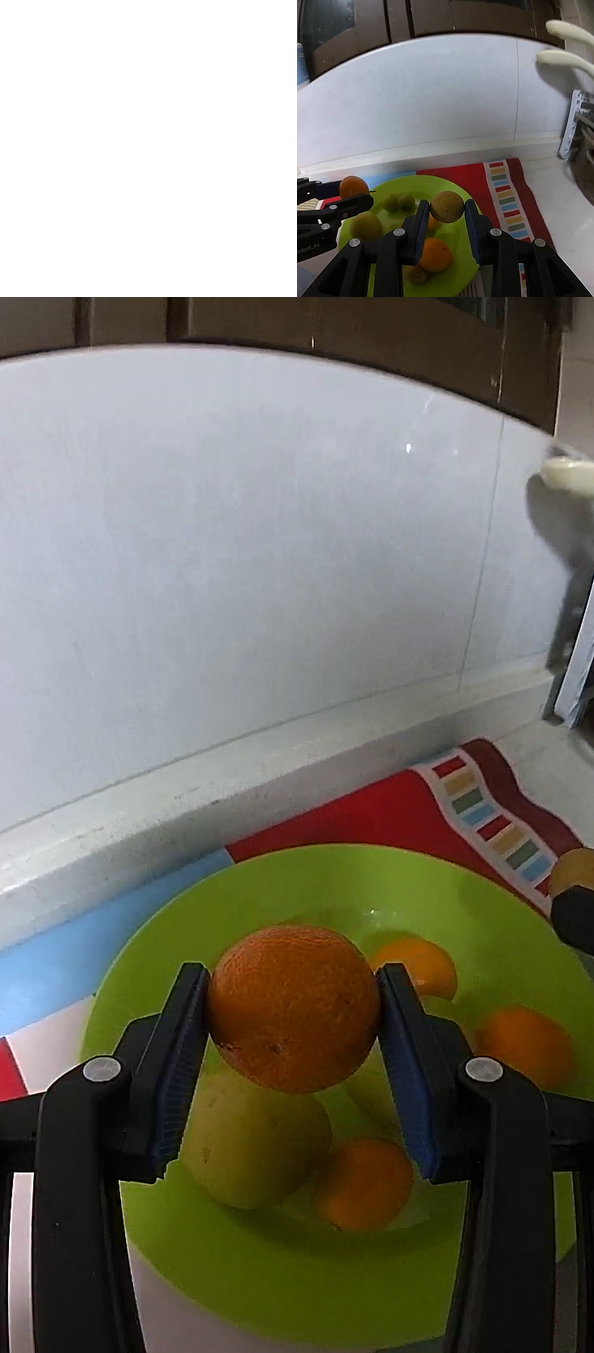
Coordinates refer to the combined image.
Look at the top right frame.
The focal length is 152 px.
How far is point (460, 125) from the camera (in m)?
0.26
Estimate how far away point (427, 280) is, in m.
0.14
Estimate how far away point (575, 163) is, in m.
0.23
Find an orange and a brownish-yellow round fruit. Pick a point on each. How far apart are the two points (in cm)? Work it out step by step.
Orange: at (353, 186), depth ≈ 13.5 cm
Brownish-yellow round fruit: at (447, 207), depth ≈ 11.0 cm
Gap across the image ≈ 9.9 cm
Depth gap = 13.5 - 11.0 = 2.5 cm
Distance = √(gap across the image² + depth gap²) = √(9.9² + 2.5²) = 10.2 cm
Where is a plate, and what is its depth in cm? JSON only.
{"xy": [469, 276], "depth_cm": 12.9}
